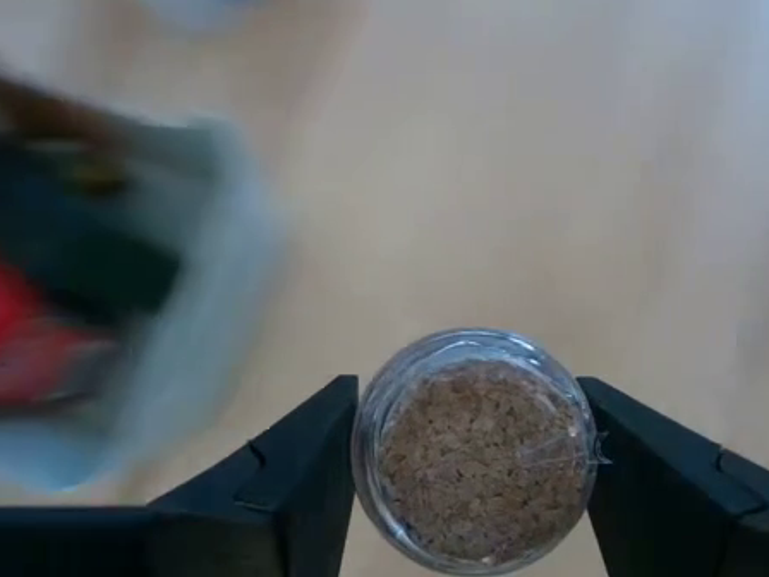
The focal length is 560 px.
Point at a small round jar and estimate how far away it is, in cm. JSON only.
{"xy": [476, 452], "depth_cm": 8.4}
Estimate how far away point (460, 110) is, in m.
0.279
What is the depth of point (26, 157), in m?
0.205
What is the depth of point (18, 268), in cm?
18.4
